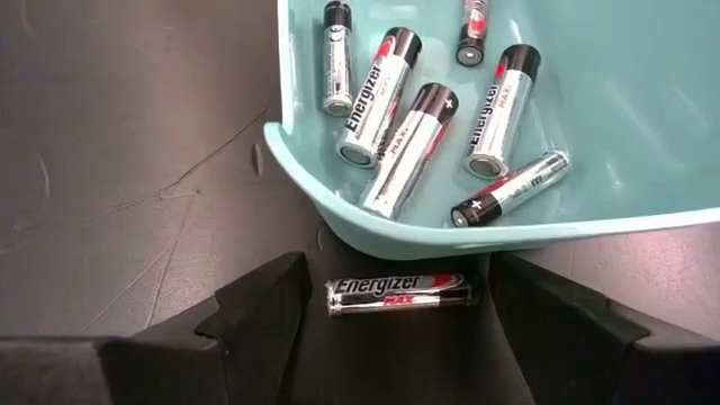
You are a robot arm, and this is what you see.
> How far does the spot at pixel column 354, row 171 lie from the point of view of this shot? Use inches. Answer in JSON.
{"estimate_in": 4.7}
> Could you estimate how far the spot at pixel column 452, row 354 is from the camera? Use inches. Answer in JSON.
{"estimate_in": 4.2}
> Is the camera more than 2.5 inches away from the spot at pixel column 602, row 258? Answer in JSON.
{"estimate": true}
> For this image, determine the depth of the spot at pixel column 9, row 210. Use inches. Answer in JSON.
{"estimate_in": 4.2}
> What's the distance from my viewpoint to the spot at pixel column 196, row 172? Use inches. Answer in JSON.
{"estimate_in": 4.6}
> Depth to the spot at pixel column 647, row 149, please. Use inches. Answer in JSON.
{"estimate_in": 4.1}
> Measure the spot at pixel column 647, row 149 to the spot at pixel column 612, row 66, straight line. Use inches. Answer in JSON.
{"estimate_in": 1.2}
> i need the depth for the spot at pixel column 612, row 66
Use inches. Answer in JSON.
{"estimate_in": 4.5}
